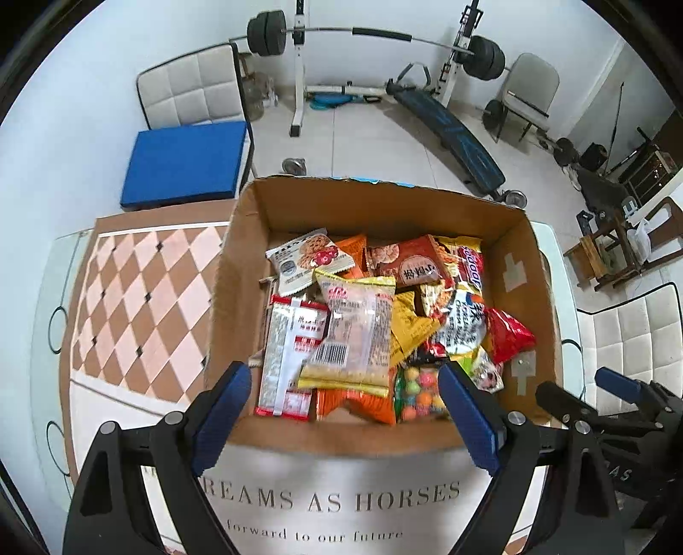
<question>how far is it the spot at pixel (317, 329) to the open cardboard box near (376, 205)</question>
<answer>12.9 centimetres.</answer>
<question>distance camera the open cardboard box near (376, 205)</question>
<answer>24.4 centimetres.</answer>
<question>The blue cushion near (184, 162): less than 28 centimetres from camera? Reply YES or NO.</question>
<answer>NO.</answer>
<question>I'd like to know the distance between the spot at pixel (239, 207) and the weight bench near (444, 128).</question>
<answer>143.9 centimetres.</answer>
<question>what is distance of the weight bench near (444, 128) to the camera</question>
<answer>119.0 centimetres.</answer>
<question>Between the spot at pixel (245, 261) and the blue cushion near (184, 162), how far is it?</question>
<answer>61.2 centimetres.</answer>
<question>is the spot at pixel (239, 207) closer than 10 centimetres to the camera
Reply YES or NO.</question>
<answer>NO.</answer>
